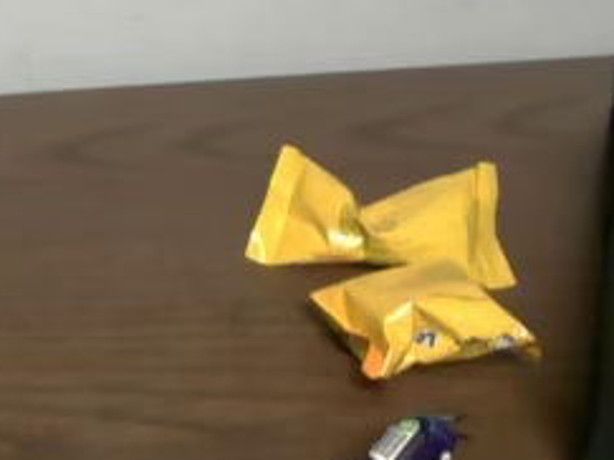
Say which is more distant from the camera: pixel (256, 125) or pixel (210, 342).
pixel (256, 125)

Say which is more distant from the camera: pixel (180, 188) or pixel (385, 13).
pixel (385, 13)

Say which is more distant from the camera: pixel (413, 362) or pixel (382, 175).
pixel (382, 175)

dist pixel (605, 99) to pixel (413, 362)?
12.4 inches

